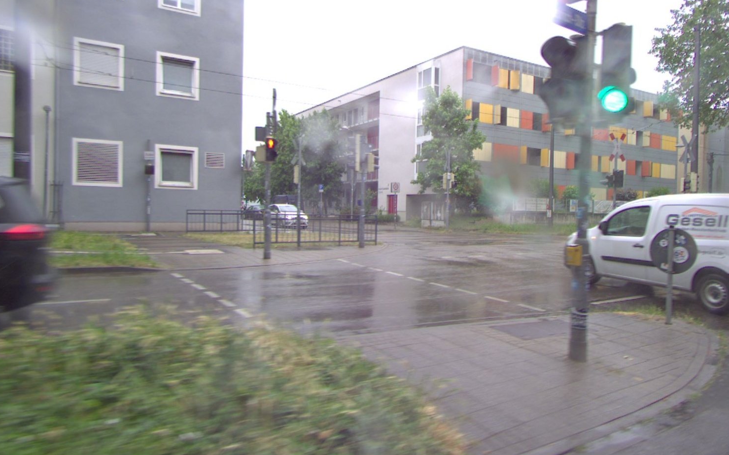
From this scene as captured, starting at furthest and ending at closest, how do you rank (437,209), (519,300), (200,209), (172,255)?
(437,209) → (200,209) → (172,255) → (519,300)

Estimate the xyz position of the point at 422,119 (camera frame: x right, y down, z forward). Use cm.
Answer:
(382, -677, 3160)

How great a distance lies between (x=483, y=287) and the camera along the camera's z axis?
8.72 meters

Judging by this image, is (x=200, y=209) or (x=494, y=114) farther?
(x=494, y=114)

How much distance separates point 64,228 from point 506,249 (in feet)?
40.9

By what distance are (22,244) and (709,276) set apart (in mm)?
9010

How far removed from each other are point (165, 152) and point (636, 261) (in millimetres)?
18711

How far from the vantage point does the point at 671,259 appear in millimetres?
6524

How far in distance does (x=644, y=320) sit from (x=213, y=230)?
1598 cm

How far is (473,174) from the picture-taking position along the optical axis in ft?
106

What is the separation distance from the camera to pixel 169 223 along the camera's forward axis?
2116cm

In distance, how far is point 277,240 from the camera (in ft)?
50.1

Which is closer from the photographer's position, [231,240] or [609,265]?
[609,265]

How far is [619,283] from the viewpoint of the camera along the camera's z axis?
9.42 metres

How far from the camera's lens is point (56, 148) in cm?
1894

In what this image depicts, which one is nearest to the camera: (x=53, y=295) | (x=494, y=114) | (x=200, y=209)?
(x=53, y=295)

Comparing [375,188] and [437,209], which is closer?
[437,209]

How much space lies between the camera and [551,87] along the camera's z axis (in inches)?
191

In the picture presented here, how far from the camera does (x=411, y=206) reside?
41597mm

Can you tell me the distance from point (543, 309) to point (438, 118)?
26086 mm

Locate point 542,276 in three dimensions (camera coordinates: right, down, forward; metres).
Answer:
(3.73, 0.97, 10.11)

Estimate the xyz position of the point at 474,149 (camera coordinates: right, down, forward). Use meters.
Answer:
(8.19, -5.58, 35.88)

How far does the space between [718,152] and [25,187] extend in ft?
207
